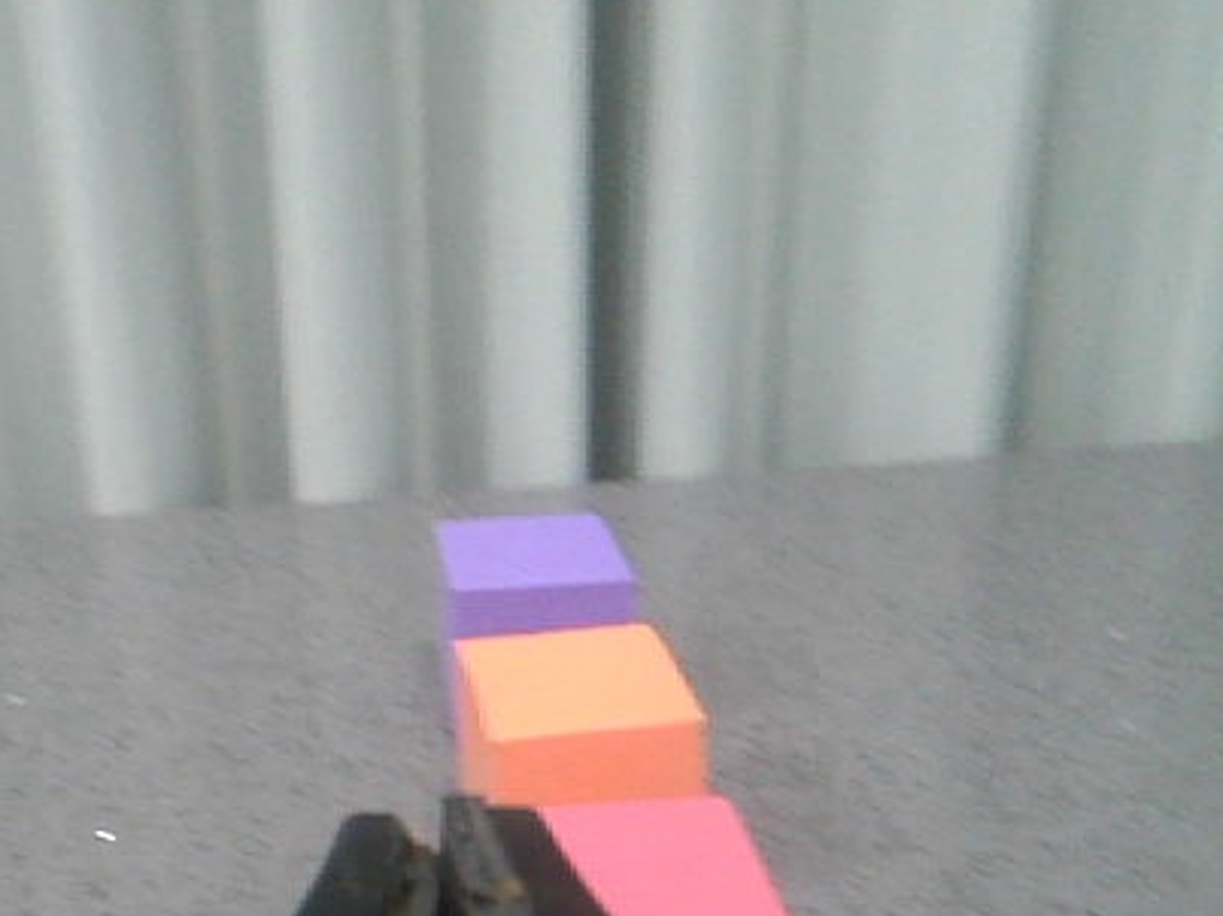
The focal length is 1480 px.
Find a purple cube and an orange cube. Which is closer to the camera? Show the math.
Purple cube: pixel (523, 574), depth ≈ 49.5 cm
Orange cube: pixel (575, 714), depth ≈ 40.4 cm
Depths: 40.4 < 49.5
Answer: orange cube
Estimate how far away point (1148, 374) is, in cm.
76.9
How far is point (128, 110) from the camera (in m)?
0.655
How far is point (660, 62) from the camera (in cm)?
66.9
